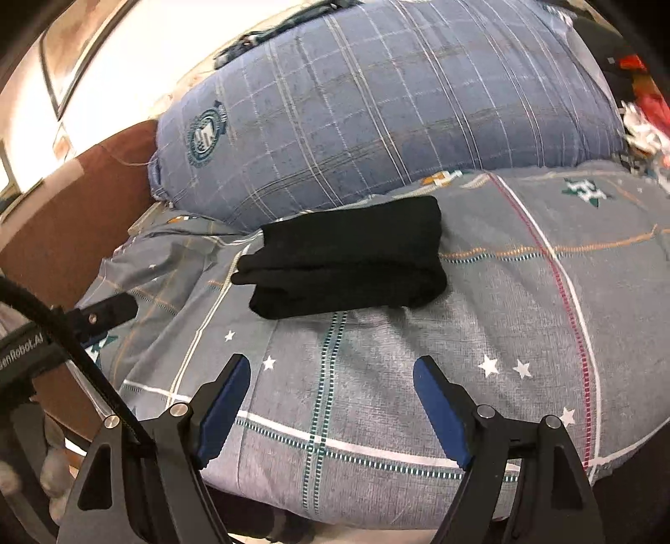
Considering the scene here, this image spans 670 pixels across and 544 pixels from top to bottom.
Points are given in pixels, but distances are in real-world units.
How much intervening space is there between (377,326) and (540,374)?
153mm

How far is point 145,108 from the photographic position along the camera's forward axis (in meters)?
0.672

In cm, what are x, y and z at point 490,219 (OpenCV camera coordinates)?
(20.0, -8.7, 26.8)

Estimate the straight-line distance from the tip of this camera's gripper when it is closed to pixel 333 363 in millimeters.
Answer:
100

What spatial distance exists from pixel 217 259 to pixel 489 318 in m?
0.537

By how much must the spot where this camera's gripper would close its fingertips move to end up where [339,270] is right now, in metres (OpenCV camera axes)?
(0.007, -0.052, 0.089)

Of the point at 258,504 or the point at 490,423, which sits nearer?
the point at 490,423

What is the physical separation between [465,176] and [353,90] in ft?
0.892

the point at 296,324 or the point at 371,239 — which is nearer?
the point at 371,239

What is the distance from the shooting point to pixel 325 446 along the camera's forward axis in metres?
0.183

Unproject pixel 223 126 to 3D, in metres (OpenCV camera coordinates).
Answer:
(-0.256, -0.388, 0.490)

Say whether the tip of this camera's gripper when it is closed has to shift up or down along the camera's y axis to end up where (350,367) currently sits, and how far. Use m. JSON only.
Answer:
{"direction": "down", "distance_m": 0.031}

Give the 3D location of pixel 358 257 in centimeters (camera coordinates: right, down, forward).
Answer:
(2.3, -2.5, 21.1)

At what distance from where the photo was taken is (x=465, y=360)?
0.585 ft

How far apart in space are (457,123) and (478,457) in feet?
1.702

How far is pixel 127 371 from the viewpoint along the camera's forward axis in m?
0.324

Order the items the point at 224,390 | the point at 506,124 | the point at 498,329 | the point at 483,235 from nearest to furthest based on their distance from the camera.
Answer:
the point at 224,390 → the point at 498,329 → the point at 483,235 → the point at 506,124

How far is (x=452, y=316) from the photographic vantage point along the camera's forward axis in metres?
0.206

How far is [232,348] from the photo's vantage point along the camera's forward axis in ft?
0.984

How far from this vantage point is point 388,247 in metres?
0.207

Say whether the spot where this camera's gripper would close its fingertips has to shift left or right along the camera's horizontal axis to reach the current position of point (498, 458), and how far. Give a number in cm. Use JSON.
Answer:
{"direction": "right", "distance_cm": 4.6}

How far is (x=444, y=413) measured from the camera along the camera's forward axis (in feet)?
0.260

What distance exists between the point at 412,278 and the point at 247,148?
1.639 feet

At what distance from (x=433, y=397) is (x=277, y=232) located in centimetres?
26.2

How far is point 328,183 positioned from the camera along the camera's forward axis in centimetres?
50.3

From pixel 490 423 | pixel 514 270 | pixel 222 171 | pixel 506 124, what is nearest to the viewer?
pixel 490 423
